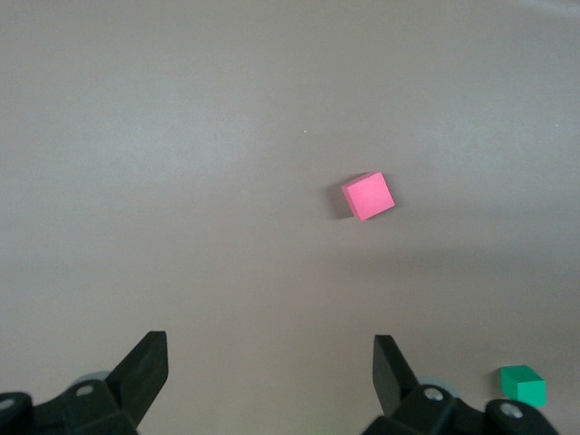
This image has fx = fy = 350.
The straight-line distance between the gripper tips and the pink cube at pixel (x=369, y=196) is 425 mm.
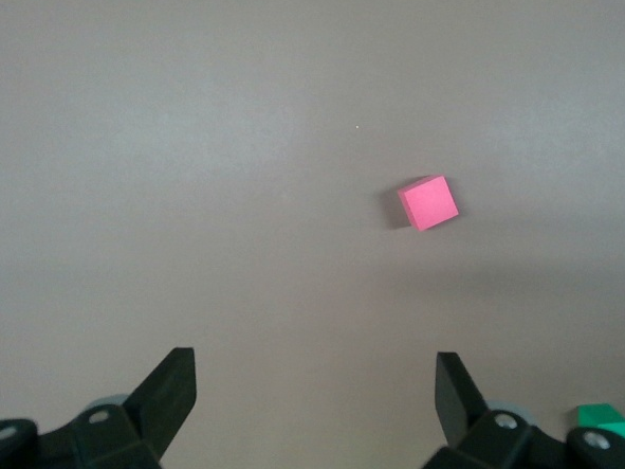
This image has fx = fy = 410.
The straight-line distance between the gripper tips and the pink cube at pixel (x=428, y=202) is 428 mm.
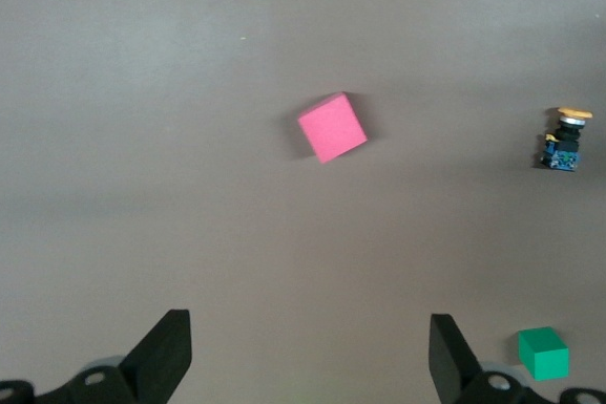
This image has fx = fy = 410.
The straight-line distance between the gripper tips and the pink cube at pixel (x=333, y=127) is 322 mm.
